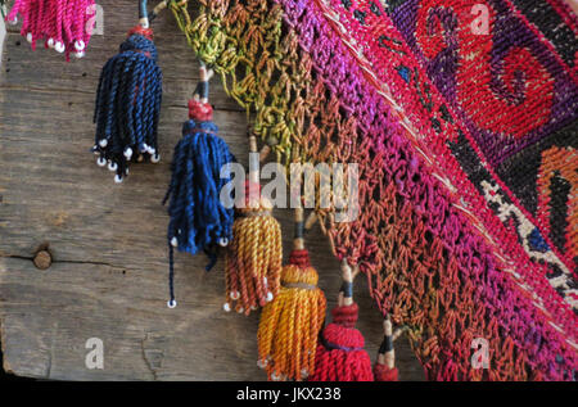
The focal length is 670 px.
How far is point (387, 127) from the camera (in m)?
0.25
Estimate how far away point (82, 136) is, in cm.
26.1
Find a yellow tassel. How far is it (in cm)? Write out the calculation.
Position in the image: (293, 319)
Opposite edges: (283, 379), (301, 211)
Span in pixels = sqrt((301 - 283)**2 + (379 - 211)**2) = 169 px
Actual span ~ 6.2 cm
Distance = focal length * actual span / span in pixels = 670 * 6.2 / 169 = 24.6 cm
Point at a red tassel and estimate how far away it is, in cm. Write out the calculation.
Position in the image: (342, 349)
Opposite edges: (341, 380), (344, 306)
Span in pixels = sqrt((344 - 341)**2 + (380 - 306)**2) = 74 px
Actual span ~ 2.7 cm
Distance = focal length * actual span / span in pixels = 670 * 2.7 / 74 = 24.4 cm
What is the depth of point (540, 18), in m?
0.24
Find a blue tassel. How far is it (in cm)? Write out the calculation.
Position in the image: (198, 194)
Opposite edges: (175, 303), (203, 121)
Span in pixels = sqrt((203 - 175)**2 + (303 - 121)**2) = 184 px
Actual span ~ 6.4 cm
Distance = focal length * actual span / span in pixels = 670 * 6.4 / 184 = 23.3 cm
